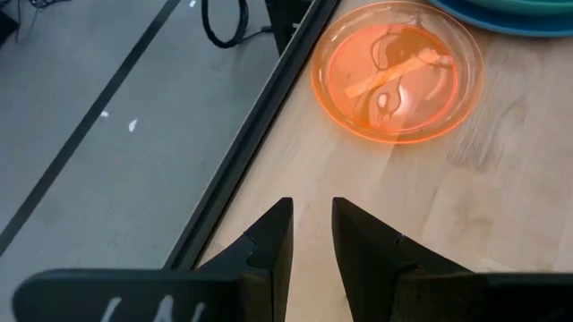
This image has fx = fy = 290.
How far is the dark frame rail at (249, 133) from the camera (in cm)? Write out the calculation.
Real span ~ 2.3 cm
Edge pixels: (240, 128), (262, 141)
Span in pixels = sqrt((262 - 240)**2 + (141 - 128)**2) = 26 px
Depth = focal length * real span / span in pixels = 290 * 2.3 / 26 = 25.7 cm
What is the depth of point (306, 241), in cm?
24.7
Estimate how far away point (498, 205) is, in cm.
23.5
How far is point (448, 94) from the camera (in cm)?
27.1
